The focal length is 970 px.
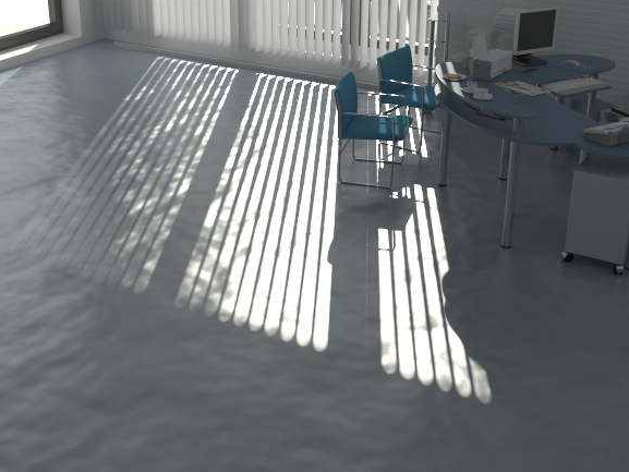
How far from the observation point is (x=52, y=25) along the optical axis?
10584 mm

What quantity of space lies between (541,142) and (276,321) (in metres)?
1.91

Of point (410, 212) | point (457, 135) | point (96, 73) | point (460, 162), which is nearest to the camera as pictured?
point (410, 212)

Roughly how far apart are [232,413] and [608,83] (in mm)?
5064

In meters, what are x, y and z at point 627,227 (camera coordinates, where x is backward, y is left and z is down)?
(-5.70, -1.84, -0.05)

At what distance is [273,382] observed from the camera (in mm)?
4779

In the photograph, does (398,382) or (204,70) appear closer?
(398,382)

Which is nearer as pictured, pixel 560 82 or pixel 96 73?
pixel 560 82

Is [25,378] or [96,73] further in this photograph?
[96,73]

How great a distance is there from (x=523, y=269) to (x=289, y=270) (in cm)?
142

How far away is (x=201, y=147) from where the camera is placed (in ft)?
25.4

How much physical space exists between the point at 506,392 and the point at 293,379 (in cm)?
103

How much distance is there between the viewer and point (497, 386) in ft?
15.6

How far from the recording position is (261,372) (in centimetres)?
486

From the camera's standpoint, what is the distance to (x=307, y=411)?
15.0 ft

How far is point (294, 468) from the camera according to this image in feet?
13.8

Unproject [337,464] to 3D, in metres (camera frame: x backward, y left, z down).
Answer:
(-4.22, -0.10, 0.98)

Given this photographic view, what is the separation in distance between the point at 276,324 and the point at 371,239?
122 cm

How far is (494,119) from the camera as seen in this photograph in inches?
240

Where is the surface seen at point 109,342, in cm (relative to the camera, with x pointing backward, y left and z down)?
(-509, 107, 56)

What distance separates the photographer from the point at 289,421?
4.50 meters

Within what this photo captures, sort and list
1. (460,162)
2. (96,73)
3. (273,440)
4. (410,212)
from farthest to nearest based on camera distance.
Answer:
1. (96,73)
2. (460,162)
3. (410,212)
4. (273,440)

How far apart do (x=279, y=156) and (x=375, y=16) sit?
89.7 inches
